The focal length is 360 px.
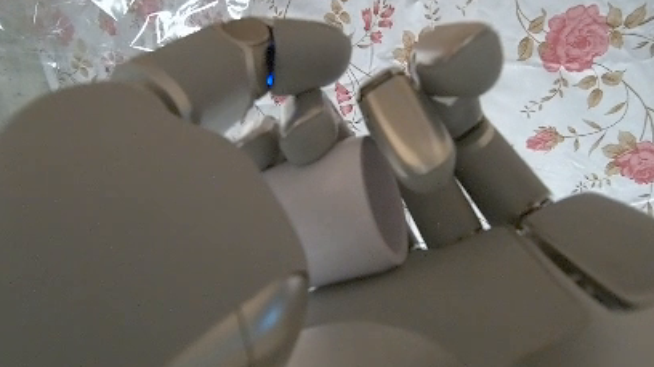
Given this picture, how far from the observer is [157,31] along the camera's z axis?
700mm

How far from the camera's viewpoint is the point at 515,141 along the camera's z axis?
1.695ft

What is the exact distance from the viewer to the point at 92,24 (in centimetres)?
74.7

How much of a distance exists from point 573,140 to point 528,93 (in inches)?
3.45

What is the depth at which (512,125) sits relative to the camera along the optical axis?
51.1 cm

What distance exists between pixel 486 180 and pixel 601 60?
492mm

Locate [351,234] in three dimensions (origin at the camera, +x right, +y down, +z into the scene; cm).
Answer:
(0.6, 1.1, 8.8)

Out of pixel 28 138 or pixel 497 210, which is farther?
pixel 497 210

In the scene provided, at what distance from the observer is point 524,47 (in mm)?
472

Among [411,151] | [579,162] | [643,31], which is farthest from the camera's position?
[579,162]

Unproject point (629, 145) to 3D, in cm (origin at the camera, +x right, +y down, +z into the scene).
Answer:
(41.3, -4.9, 46.0)

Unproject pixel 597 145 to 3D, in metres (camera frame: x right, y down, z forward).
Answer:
(0.380, -0.050, 0.476)

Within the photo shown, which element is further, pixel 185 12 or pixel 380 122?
pixel 185 12

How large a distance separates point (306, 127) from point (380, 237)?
35 millimetres

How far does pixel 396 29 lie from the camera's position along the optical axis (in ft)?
1.731

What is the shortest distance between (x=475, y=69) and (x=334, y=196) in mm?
44

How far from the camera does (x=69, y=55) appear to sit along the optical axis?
0.784 meters

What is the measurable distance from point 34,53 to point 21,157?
3.486ft

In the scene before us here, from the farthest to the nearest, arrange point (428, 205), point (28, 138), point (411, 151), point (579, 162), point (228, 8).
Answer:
point (228, 8) → point (579, 162) → point (428, 205) → point (411, 151) → point (28, 138)

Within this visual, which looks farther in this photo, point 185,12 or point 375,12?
point 185,12

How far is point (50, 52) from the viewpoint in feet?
2.658

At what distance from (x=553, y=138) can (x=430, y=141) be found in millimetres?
519

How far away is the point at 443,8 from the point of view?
0.495 metres
